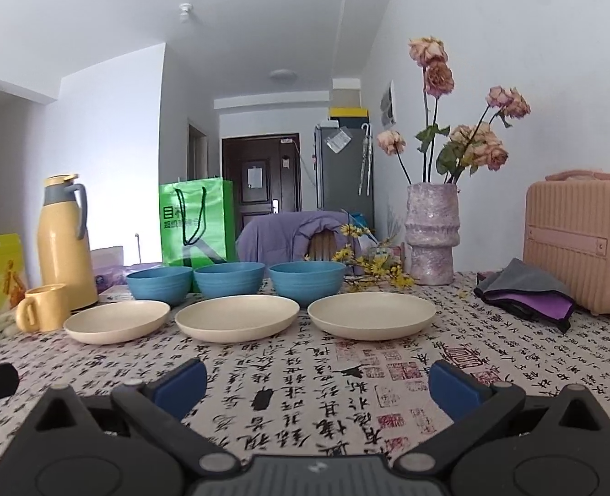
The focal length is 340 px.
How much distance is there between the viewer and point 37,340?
0.45m

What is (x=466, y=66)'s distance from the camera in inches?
45.43

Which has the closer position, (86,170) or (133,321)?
(133,321)

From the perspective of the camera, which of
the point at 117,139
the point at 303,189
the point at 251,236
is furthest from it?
the point at 303,189

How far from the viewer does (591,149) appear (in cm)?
55.1

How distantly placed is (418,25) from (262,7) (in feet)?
4.90

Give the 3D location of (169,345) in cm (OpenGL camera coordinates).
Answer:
(-20.1, -13.8, -45.8)

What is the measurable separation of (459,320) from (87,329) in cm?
63.4

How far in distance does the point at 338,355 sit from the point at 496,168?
0.54 meters

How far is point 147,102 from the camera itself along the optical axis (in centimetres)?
281.7

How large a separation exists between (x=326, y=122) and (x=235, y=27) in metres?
1.37

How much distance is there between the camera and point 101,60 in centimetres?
274.3

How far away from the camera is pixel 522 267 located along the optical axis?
1.871 feet

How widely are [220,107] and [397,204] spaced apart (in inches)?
137.00

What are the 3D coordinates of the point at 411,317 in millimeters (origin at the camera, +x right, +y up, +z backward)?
(172, -110, -522)

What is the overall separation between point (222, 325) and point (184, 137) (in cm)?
354.8

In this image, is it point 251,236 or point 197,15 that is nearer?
point 251,236

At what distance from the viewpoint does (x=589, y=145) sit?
0.56 m

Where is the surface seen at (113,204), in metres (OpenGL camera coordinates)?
(-1.844, 0.453, -2.908)

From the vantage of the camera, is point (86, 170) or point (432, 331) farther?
point (86, 170)

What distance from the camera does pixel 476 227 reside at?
123.3cm

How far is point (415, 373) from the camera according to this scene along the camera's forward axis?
342mm

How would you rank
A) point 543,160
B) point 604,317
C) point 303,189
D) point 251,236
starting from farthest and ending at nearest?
1. point 303,189
2. point 251,236
3. point 543,160
4. point 604,317
